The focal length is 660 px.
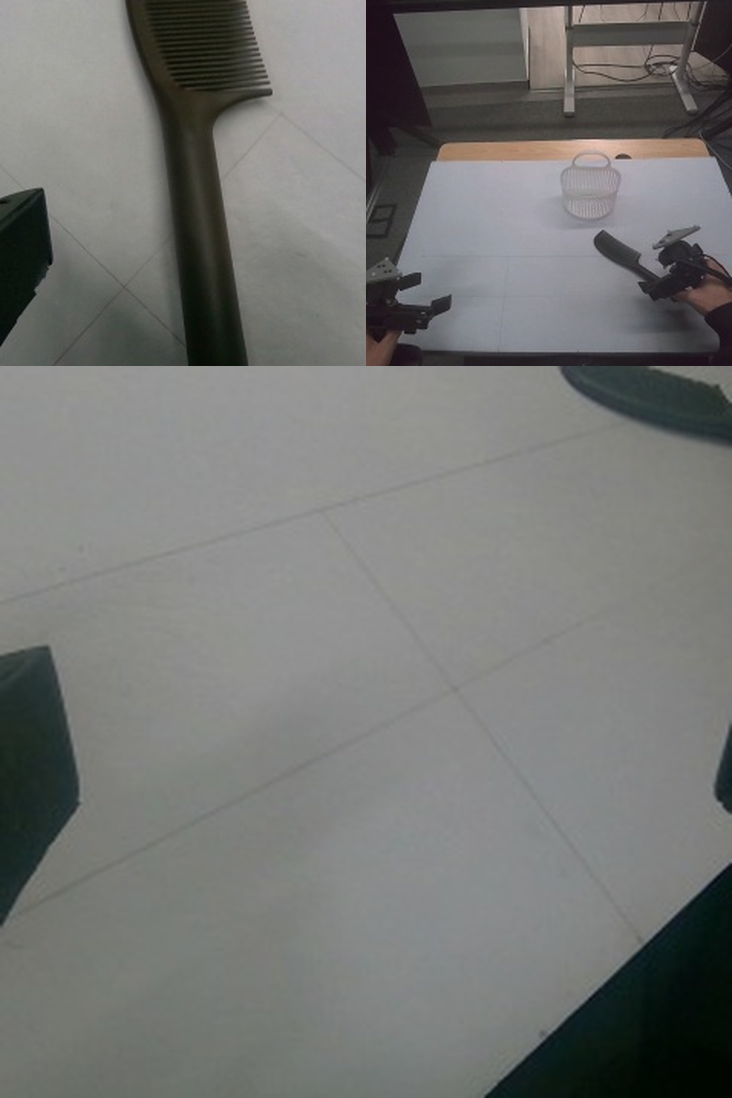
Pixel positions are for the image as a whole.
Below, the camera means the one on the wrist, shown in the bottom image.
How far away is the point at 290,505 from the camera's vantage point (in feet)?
0.864

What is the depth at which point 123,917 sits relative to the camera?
174 millimetres

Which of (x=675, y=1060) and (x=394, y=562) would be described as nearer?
(x=675, y=1060)

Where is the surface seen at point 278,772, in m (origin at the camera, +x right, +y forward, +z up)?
(-0.027, 0.208, -0.013)

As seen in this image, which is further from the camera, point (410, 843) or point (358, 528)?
point (358, 528)

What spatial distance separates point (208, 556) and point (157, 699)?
0.207 ft

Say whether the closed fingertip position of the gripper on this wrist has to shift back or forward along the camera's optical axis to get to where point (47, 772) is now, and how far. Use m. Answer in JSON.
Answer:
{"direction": "back", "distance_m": 0.026}

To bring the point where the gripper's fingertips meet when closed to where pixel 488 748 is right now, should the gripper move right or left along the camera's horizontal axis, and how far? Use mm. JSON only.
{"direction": "right", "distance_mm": 41}

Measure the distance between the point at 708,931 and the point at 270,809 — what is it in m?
0.157

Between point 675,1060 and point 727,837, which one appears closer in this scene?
point 675,1060

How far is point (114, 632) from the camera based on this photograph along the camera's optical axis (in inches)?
8.38

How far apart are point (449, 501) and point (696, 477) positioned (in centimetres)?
16.3

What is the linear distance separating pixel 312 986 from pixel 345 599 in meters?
0.138

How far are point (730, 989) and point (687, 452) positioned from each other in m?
0.291

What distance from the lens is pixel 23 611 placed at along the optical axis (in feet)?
0.677

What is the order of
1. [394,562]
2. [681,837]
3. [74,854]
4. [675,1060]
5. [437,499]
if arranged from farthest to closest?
[437,499]
[394,562]
[681,837]
[675,1060]
[74,854]

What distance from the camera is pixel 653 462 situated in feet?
1.172

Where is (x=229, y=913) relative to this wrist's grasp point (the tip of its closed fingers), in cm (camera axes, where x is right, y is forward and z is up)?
(-4.1, 7.6, -5.5)

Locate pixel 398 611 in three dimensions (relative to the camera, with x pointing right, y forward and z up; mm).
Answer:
(12, 254, 46)

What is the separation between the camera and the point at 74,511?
231 mm

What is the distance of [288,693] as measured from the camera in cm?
22.2

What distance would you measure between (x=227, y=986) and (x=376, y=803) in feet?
0.234

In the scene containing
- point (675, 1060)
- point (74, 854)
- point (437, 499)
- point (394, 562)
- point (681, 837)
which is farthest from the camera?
point (437, 499)

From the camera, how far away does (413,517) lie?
28.2 cm

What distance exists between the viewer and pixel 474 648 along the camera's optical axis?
0.257 m

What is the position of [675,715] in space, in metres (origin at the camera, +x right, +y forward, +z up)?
(0.127, 0.273, 0.007)

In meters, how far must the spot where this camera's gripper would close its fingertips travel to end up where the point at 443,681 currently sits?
0.140
